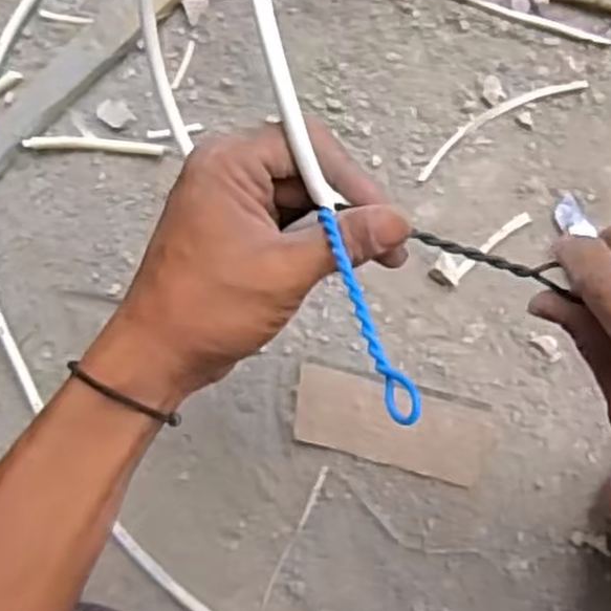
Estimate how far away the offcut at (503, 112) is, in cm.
58.5
